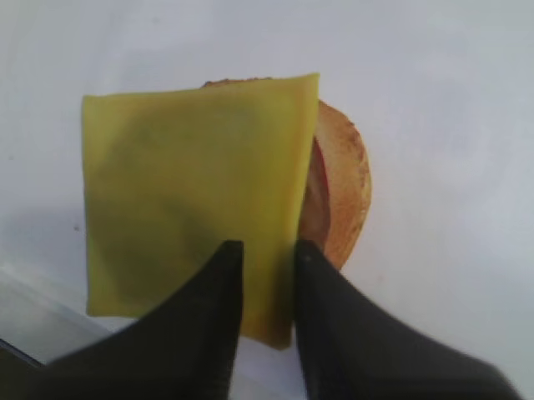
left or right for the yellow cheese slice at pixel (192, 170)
Left

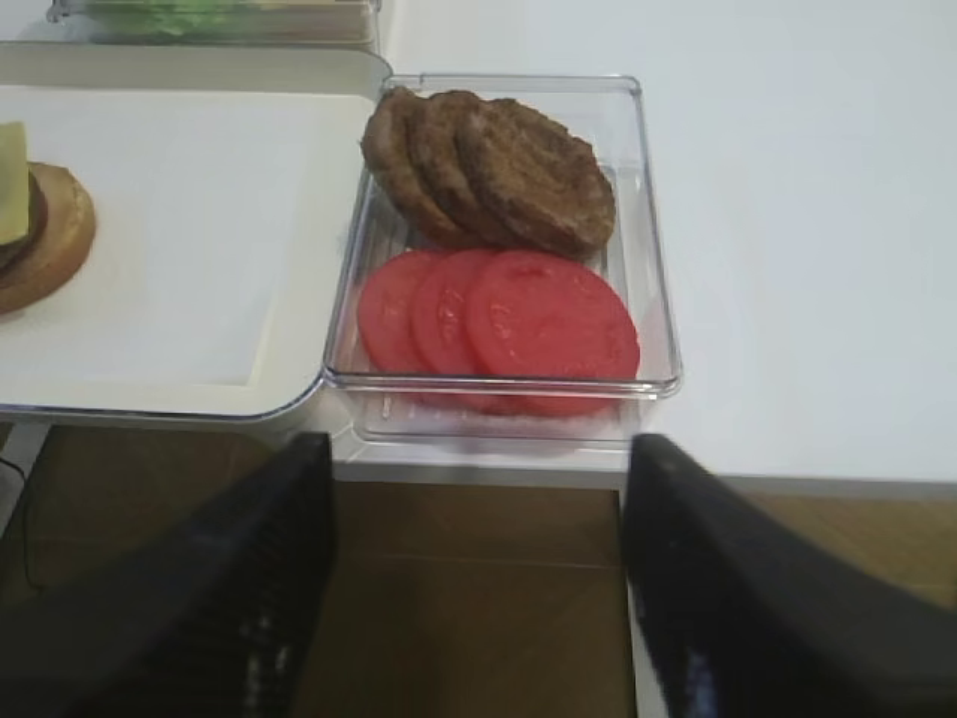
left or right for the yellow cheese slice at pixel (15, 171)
Left

